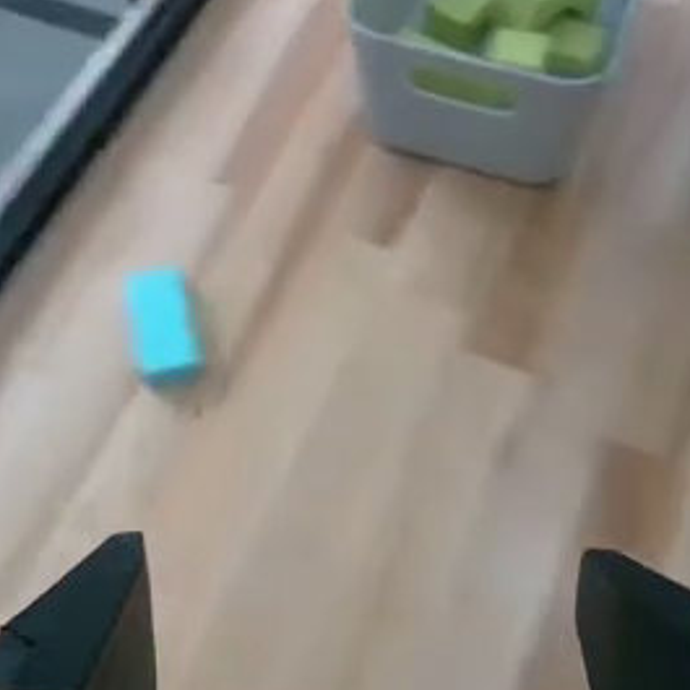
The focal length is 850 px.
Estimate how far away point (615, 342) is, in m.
0.428
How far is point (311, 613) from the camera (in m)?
0.374
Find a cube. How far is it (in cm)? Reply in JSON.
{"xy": [527, 9], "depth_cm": 47.6}
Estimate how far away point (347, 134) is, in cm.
48.9
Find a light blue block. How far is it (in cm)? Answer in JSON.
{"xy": [170, 360], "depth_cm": 41.3}
